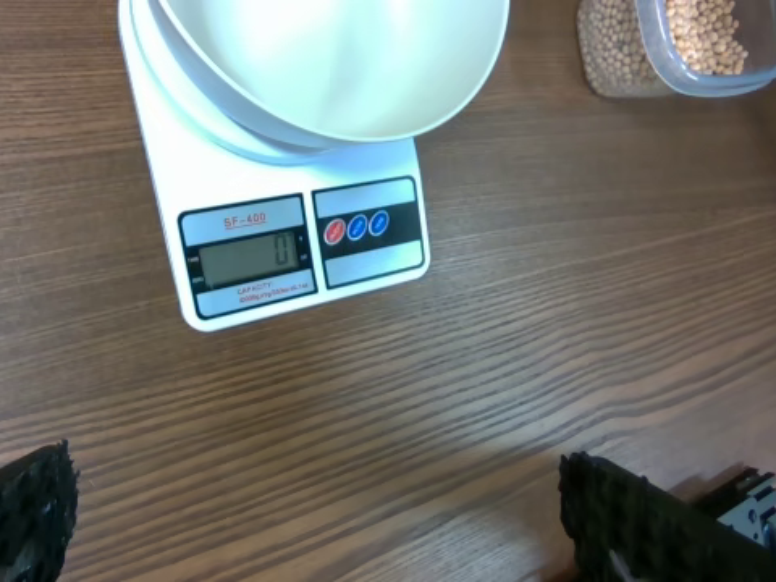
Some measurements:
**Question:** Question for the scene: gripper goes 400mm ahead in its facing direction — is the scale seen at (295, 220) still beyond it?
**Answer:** No

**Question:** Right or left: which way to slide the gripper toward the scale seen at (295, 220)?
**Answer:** Left

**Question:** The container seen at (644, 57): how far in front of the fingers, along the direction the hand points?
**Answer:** 31.6cm

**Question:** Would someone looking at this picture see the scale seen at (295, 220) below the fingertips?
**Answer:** No

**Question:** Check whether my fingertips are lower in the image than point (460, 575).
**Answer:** No

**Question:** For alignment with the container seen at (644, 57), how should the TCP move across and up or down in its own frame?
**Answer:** Right 21.2cm and up 6.0cm

